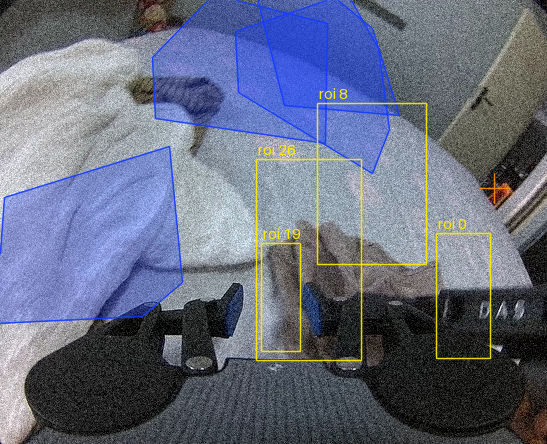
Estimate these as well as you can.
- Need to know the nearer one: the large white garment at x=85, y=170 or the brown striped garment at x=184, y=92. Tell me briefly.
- The large white garment is the nearer one.
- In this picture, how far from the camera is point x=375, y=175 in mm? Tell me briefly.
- I'd estimate 414 millimetres.
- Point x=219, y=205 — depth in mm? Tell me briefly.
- Estimated at 215 millimetres.
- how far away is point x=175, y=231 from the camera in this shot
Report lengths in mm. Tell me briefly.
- That's 182 millimetres.
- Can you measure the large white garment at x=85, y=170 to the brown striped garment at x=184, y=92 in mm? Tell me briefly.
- About 190 millimetres apart.
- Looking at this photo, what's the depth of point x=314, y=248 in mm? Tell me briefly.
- That's 208 millimetres.
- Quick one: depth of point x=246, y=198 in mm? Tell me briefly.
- 256 millimetres.
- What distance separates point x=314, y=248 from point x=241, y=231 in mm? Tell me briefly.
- 61 millimetres or so.
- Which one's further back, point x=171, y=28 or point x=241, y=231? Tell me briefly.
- Point x=171, y=28 sits farther back.
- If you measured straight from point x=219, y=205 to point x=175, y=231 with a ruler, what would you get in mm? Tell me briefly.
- Looks like 49 millimetres.
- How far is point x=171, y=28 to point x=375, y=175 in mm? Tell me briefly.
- Approximately 1830 millimetres.
